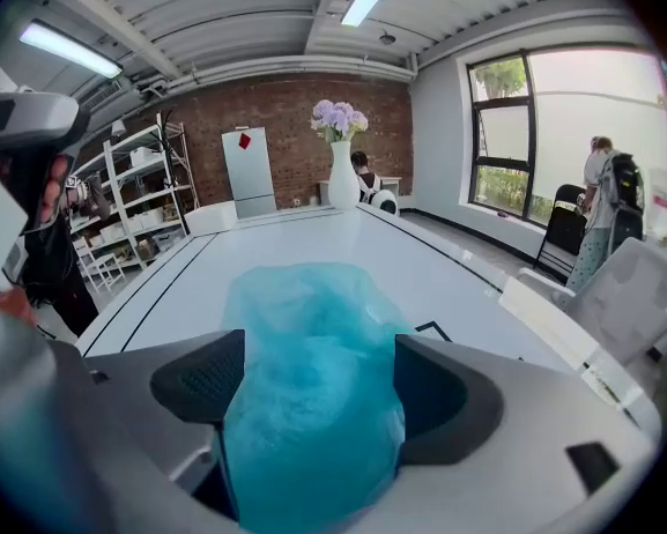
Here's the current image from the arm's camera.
Let me know how far beyond the surface at [452, 312] the surface at [204, 188] sits along the viewing direction.
201.4 cm.

What is the true 3D distance from the surface at [204, 188] to the surface at [157, 306]?
It comes to 298.3 cm.

how far away is the surface at [301, 154] from the surface at [335, 154]
Estimated: 244.8 cm.

